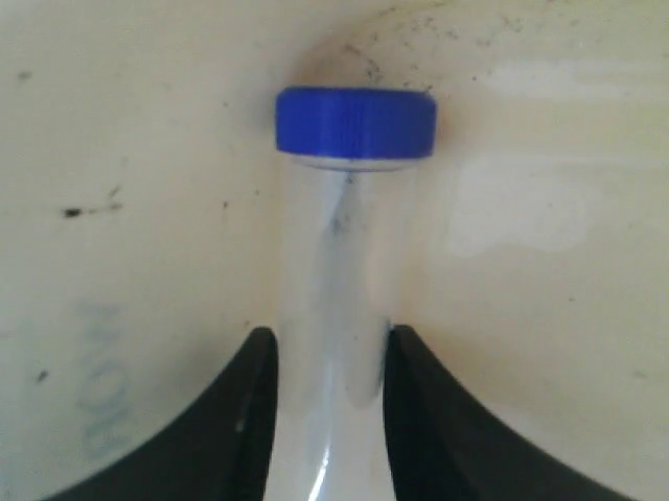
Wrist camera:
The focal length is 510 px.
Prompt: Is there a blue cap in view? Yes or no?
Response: Yes.

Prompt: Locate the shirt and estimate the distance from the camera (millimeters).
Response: I can't find the shirt in this picture.

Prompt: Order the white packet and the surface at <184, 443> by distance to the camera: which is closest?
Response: I'd need a view that shows the white packet, and this one doesn't.

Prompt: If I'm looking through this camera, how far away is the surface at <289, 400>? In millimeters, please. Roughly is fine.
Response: 133mm.

